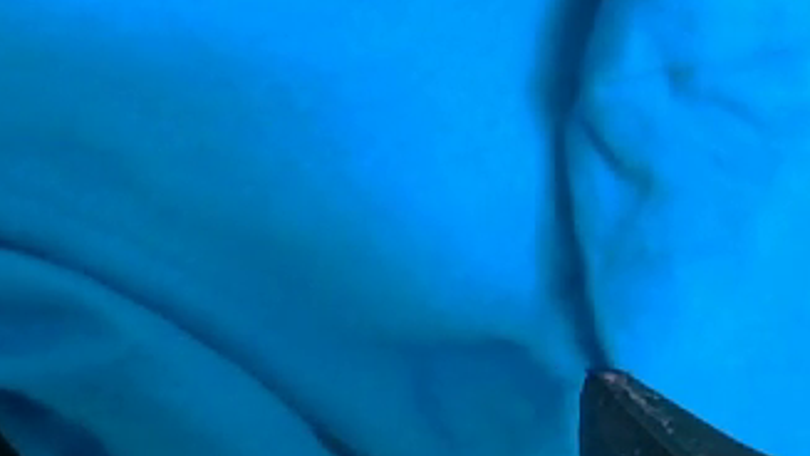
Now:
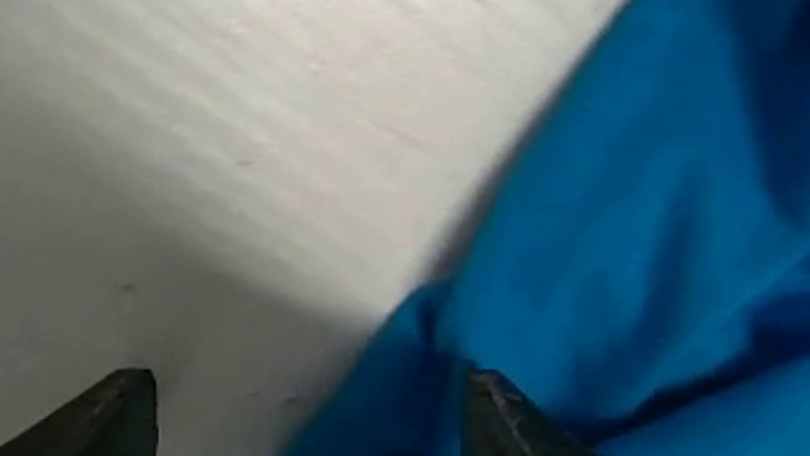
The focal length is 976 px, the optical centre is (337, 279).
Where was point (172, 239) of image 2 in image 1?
out of view
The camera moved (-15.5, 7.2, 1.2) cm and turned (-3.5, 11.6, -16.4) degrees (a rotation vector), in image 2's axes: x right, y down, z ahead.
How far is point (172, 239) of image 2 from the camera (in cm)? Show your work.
In image 1: out of view, so can't triangulate
Estimated depth ≈ 14.1 cm
